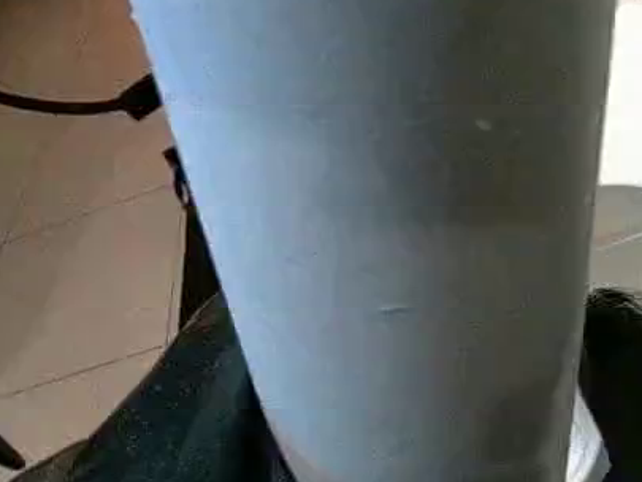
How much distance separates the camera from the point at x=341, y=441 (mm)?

About 67 millimetres.

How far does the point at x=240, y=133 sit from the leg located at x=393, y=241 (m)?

Looks like 0.016 metres.

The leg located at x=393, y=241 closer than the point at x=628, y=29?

Yep

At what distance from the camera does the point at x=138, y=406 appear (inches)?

The point at x=138, y=406 sits about 2.8 inches away.

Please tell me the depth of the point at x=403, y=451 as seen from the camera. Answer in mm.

65 millimetres, roughly.

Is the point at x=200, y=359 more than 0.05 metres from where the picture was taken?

Yep

